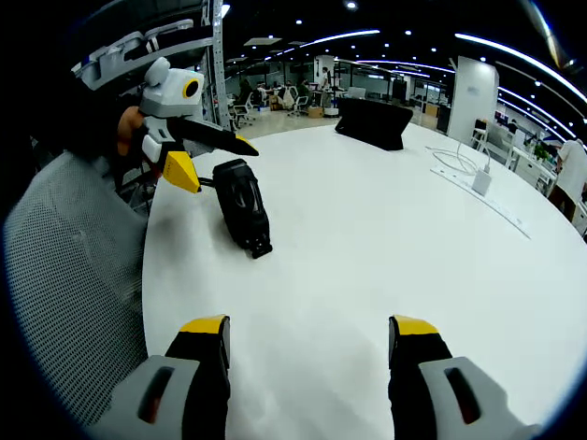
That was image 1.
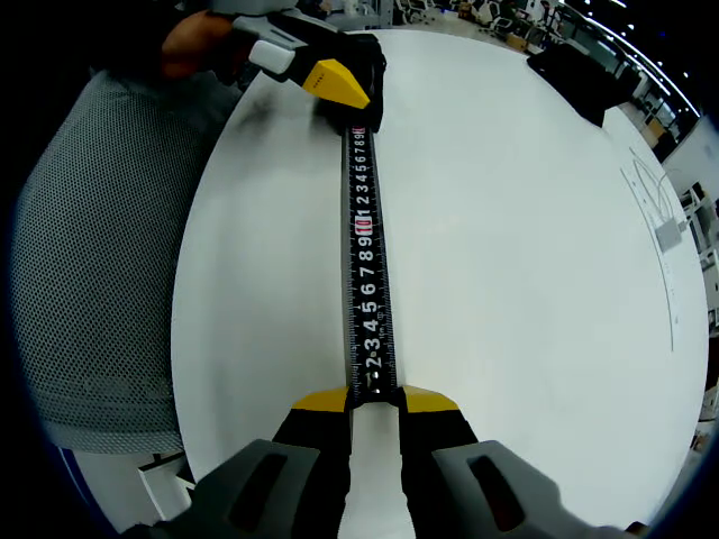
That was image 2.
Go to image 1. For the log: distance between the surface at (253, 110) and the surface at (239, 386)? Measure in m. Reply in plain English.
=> My estimate is 6.117 m.
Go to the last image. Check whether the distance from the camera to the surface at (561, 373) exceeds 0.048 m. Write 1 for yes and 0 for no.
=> 1
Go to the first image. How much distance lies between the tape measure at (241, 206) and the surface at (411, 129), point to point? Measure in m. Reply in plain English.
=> Around 0.875 m.
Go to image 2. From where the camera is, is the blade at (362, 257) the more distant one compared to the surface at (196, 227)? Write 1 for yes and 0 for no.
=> 0
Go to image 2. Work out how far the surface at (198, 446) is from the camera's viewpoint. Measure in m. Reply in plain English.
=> About 0.110 m from the camera.
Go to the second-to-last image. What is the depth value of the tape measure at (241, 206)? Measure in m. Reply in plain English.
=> Depth: 0.196 m.
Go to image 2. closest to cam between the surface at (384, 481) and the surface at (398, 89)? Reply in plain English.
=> Closer: the surface at (384, 481)
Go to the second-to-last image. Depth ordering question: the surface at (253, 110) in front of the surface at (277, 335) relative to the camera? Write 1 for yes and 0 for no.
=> 0
